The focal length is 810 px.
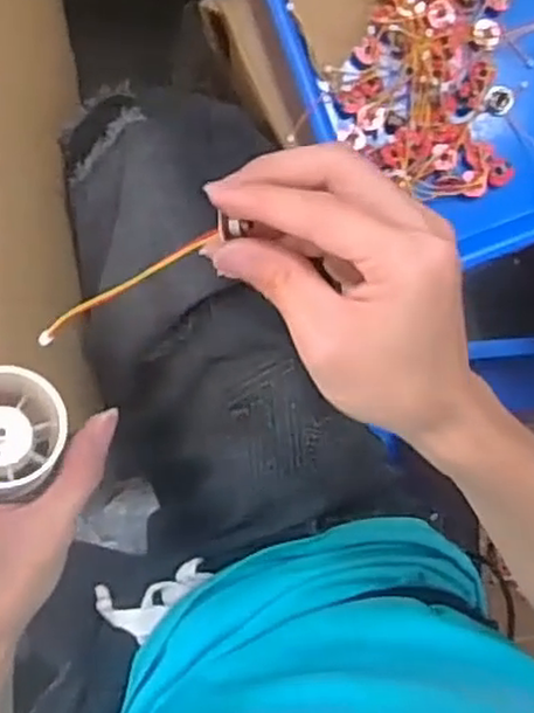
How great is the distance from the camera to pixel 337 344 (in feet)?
0.994

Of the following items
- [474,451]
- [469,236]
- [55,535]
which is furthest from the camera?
[469,236]

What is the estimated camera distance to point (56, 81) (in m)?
0.583

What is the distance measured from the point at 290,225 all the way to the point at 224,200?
2.6 centimetres

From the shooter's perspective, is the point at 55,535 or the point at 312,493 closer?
the point at 55,535

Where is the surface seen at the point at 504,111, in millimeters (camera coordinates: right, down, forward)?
(180, -186, 603)

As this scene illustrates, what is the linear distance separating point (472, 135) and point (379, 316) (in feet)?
1.178

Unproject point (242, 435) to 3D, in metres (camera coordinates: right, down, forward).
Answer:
(-0.017, 0.053, 0.549)

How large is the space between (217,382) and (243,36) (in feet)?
0.850

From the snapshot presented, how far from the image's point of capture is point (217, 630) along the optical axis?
50.2 cm

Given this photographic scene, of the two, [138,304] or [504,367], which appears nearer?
[138,304]

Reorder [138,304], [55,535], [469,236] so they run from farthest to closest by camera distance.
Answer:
[469,236]
[138,304]
[55,535]

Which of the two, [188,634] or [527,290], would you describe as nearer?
[188,634]

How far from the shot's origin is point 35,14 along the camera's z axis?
21.21 inches

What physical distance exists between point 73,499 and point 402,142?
0.358 metres

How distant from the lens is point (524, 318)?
2.761ft

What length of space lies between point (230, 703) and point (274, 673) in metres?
0.029

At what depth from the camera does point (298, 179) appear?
11.96 inches

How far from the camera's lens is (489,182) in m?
0.602

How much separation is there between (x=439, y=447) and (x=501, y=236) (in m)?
0.343

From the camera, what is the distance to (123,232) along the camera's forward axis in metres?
0.517

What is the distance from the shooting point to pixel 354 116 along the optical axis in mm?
593

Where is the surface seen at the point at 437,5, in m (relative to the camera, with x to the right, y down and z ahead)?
(0.126, -0.259, 0.582)
